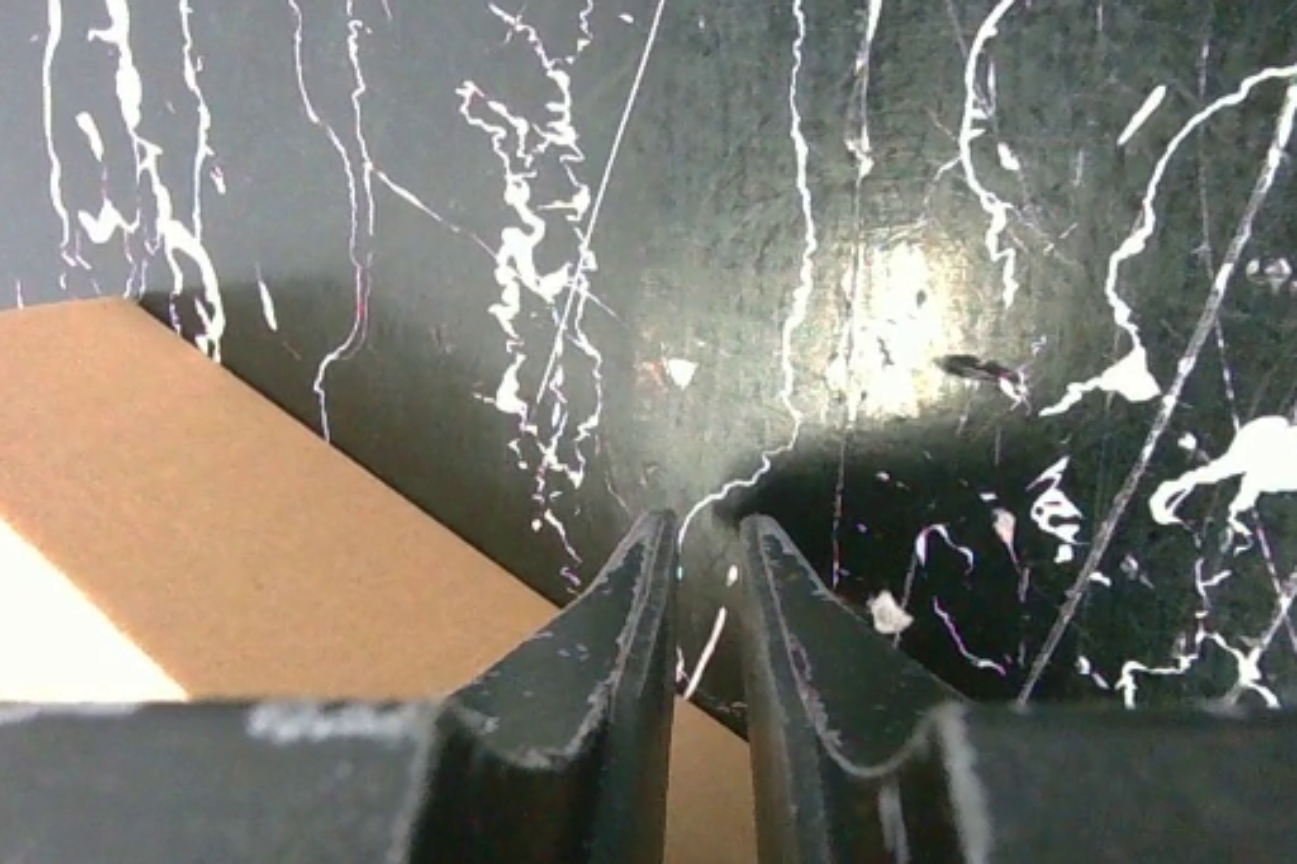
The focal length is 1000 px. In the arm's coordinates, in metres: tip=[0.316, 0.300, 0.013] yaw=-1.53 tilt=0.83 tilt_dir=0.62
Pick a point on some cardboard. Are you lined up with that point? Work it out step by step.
Cardboard: pixel (127, 528)
Where the gripper would land, going straight down: (739, 522)
Offset right in the image ≈ -0.083 m
Offset up in the image ≈ 0.000 m
Image right, in the arm's axes = (cos(yaw), sin(yaw)) = (cos(-1.53), sin(-1.53)) = (0.041, -0.999)
Image up, in the arm's axes = (-sin(yaw), cos(yaw)) = (0.999, 0.041)
Move = offset right × image right + offset up × image up = -0.083 × (0.041, -0.999) + 0.000 × (0.999, 0.041) = (-0.003, 0.083) m
New position = tip + move = (0.316, 0.300) + (-0.003, 0.083) = (0.313, 0.383) m
Length of the move = √((-0.003)² + 0.083²) = 0.083 m
Lined up (within 0.02 m)? 0.083 ≥ 0.02, so no
